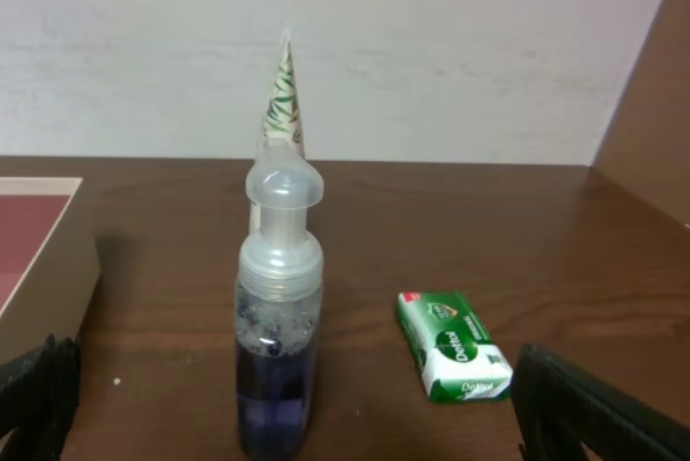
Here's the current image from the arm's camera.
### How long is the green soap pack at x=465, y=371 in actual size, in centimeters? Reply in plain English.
Measured along its longest side, the green soap pack at x=465, y=371 is about 8 centimeters.

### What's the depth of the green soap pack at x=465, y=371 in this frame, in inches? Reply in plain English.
The green soap pack at x=465, y=371 has a depth from the camera of 11 inches.

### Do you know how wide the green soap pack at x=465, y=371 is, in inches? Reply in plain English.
In reality, the green soap pack at x=465, y=371 is 2 inches wide.

